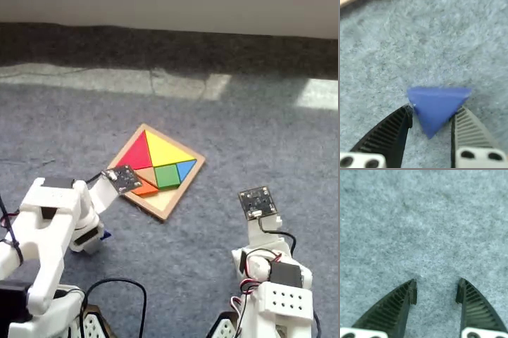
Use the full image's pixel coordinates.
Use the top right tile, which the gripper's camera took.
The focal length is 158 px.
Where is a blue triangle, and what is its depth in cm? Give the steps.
Position in the image: (436, 105)
Endpoints: (422, 86), (452, 116)
Apparent size = sqrt((452 - 422)^2 + (116 - 86)^2) = 42 px
Actual size: about 2.9 cm
Distance from the camera = focal length * actual size / apparent size = 158 * 2.9 / 42 = 10.9 cm
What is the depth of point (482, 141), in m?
0.083
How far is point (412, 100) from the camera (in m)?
0.107
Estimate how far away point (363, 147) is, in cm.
8.2
